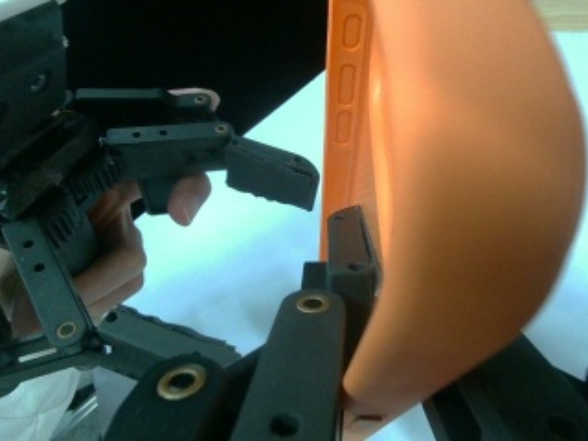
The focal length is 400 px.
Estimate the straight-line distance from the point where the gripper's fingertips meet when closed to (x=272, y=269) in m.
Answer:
0.21

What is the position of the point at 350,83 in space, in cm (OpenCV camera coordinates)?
(1.7, -4.1, 11.8)

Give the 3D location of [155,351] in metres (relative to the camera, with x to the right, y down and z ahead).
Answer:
(-0.038, 0.036, 0.114)

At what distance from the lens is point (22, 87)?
12.2 centimetres

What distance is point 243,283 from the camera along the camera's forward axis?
32.3 cm

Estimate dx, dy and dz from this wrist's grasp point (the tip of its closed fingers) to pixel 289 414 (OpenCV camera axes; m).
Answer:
(-0.019, 0.018, -0.061)

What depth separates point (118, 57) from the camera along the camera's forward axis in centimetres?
82.5

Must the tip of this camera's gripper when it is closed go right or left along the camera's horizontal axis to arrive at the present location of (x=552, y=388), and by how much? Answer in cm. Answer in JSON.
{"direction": "right", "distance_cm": 1.8}

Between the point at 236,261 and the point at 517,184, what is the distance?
0.32 metres

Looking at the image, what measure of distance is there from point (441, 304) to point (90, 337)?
0.11 meters

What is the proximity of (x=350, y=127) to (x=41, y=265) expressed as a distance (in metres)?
0.10

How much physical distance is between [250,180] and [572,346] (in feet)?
0.55

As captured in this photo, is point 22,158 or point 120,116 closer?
point 22,158

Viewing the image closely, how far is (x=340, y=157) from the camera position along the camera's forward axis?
139 millimetres

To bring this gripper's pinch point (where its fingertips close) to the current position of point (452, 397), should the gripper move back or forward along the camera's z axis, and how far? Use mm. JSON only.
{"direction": "back", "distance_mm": 51}

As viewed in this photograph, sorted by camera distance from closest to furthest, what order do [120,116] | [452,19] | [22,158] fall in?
[452,19]
[22,158]
[120,116]

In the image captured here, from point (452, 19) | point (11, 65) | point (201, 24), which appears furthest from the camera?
point (201, 24)

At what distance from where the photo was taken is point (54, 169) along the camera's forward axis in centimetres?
13.8

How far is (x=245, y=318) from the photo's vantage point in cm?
29.6

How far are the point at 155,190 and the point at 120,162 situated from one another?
19 mm

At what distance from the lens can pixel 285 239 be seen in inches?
13.16

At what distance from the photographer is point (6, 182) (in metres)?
0.13

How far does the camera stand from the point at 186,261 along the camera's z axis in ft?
1.26

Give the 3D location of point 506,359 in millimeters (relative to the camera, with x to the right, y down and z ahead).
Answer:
(33, 21, 59)

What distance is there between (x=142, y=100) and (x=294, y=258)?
0.18 metres

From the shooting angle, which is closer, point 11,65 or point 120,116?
point 11,65

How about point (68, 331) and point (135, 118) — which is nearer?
point (68, 331)
